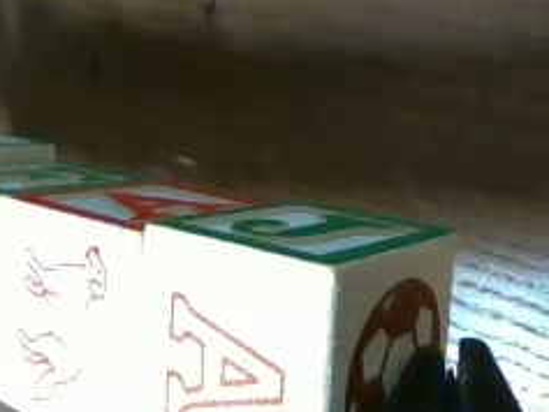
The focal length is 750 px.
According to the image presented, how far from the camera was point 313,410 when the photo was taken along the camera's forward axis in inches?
3.17

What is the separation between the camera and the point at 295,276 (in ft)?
0.27

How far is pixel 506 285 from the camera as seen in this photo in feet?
0.45

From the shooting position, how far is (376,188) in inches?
5.94

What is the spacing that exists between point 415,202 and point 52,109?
0.342 feet

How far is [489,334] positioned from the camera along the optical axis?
14.0cm

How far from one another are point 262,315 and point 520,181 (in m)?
0.07

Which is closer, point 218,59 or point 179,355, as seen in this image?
point 179,355

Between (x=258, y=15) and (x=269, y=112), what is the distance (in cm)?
2.1

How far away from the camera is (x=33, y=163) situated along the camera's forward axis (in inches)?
5.61

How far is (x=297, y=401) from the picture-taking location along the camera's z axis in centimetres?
8.2

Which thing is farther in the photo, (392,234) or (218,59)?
(218,59)

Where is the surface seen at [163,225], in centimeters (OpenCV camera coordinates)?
(-1.2, 0.2, 9.2)

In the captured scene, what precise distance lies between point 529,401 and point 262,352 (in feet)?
0.24

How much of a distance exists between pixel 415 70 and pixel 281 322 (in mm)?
77

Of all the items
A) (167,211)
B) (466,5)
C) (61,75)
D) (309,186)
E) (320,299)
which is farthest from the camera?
(61,75)

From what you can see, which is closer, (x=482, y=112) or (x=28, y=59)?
(x=482, y=112)

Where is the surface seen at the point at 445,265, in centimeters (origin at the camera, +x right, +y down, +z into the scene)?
(2.2, 0.8, 9.7)

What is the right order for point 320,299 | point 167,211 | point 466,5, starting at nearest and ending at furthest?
point 320,299, point 167,211, point 466,5

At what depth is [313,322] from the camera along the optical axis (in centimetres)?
8.0

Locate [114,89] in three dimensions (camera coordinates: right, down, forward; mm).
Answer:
(-37, -29, 191)

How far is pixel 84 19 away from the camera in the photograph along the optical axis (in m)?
0.20

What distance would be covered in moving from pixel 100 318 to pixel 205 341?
0.02 meters
